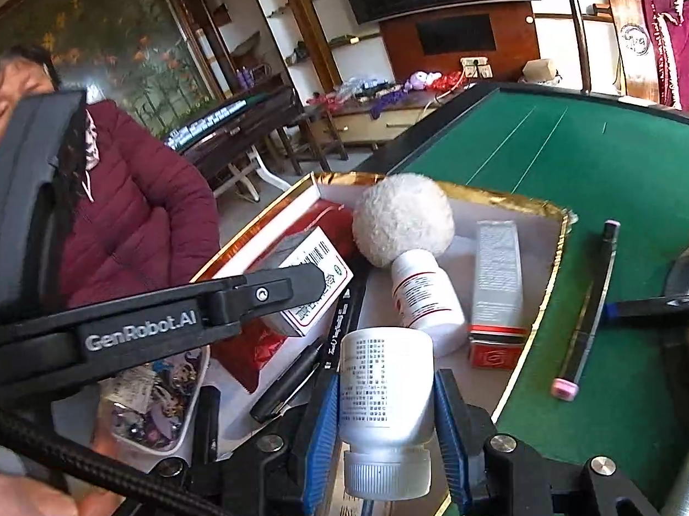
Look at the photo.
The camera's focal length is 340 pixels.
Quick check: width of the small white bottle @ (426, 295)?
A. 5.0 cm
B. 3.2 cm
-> B
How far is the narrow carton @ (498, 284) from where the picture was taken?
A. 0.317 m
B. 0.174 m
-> B
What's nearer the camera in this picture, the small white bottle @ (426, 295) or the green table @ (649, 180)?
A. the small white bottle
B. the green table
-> A
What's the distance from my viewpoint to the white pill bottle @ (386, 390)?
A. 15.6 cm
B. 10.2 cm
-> B
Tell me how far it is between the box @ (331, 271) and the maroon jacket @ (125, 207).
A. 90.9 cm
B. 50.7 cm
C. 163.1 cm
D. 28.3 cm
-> B
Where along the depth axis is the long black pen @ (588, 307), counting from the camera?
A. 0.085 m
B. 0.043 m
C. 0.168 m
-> C
